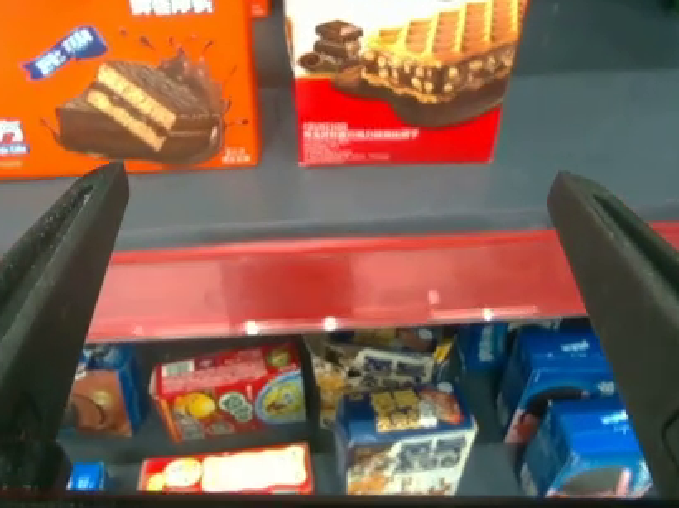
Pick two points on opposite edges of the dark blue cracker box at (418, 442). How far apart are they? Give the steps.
True span ≈ 11.3 cm
Edge pixels: (338, 451), (474, 436)
Span in pixels = √((474 - 338)² + (451 - 436)²) = 137 px
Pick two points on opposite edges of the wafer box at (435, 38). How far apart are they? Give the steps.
True span ≈ 9.9 cm
Edge pixels: (288, 38), (519, 38)
Span in pixels = 519 - 288 = 231 px
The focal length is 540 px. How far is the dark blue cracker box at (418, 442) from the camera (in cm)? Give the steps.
Distance from the camera = focal length · true span / span in pixels = 540 · 11.3 / 137 = 44.5 cm
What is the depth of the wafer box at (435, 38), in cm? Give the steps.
Distance from the camera = focal length · true span / span in pixels = 540 · 9.9 / 231 = 23.1 cm
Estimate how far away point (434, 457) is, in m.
0.46
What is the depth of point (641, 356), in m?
0.09
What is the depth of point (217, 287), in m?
0.25
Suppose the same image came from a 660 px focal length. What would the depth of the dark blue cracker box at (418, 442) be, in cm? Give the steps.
Distance from the camera = focal length · true span / span in pixels = 660 · 11.3 / 137 = 54.4 cm
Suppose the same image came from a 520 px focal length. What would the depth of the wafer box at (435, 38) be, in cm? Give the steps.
Distance from the camera = focal length · true span / span in pixels = 520 · 9.9 / 231 = 22.3 cm
